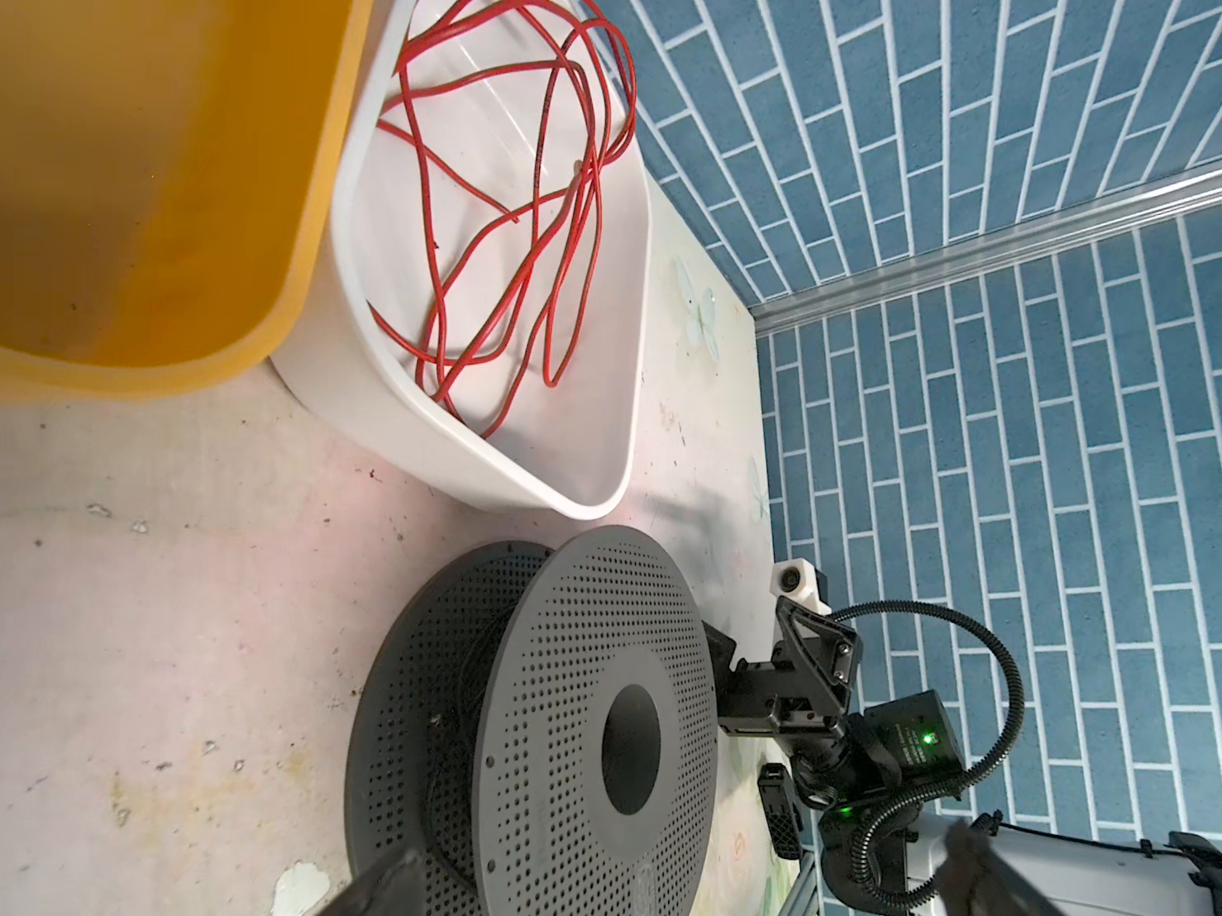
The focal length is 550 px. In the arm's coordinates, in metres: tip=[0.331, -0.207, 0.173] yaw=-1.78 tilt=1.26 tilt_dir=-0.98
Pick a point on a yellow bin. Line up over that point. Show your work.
Yellow bin: pixel (125, 135)
Going straight down, the gripper lands at: (158, 811)
Offset right in the image: about -0.047 m
Offset up in the image: about 0.177 m
Image right, in the arm's axes = (cos(yaw), sin(yaw)) = (cos(-1.78), sin(-1.78)) = (-0.208, -0.978)
Image up, in the arm's axes = (-sin(yaw), cos(yaw)) = (0.978, -0.208)
Move = offset right * image right + offset up * image up = -0.047 * (-0.208, -0.978) + 0.177 * (0.978, -0.208) = (0.183, 0.009) m
New position = tip + move = (0.331, -0.207) + (0.183, 0.009) = (0.514, -0.198) m
Length of the move = sqrt(0.183^2 + 0.009^2) = 0.183 m
Lined up before moving (within 0.02 m)? 0.183 >= 0.02, so no
